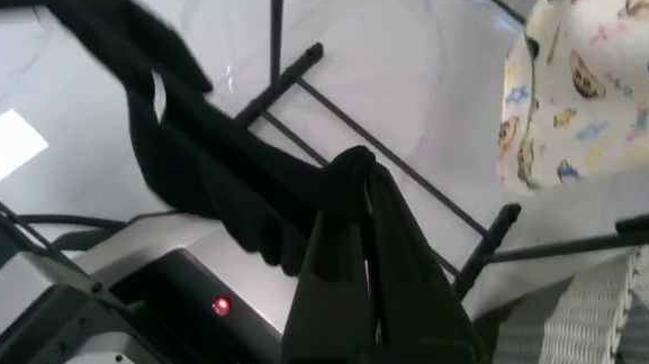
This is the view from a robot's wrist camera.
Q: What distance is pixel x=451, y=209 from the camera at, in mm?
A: 1011mm
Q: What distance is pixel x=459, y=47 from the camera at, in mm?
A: 1177mm
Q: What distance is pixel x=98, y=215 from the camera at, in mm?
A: 868mm
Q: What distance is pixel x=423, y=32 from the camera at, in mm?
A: 1172mm
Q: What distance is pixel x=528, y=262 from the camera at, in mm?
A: 1001mm
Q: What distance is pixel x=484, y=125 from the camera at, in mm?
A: 1108mm
